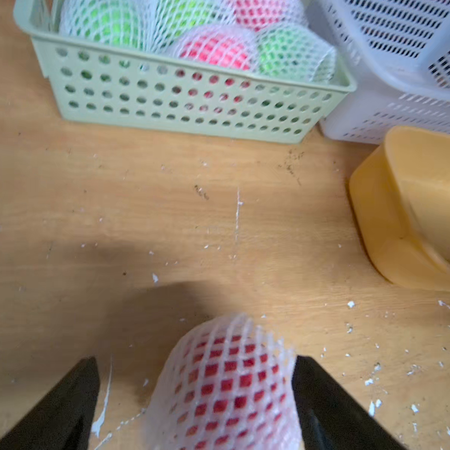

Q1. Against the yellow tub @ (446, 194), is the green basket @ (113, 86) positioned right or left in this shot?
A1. Left.

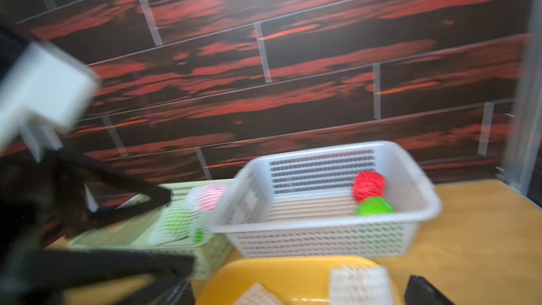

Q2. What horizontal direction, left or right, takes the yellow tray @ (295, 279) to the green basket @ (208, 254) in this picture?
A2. Left.

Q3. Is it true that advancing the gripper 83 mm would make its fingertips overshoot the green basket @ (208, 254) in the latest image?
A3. No.

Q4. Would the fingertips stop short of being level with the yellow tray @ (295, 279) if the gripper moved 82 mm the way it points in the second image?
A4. Yes.

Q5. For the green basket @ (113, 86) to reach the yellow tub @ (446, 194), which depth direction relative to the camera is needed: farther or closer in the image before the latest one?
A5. Farther.

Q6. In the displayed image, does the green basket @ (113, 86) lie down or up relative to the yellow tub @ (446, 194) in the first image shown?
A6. Up.

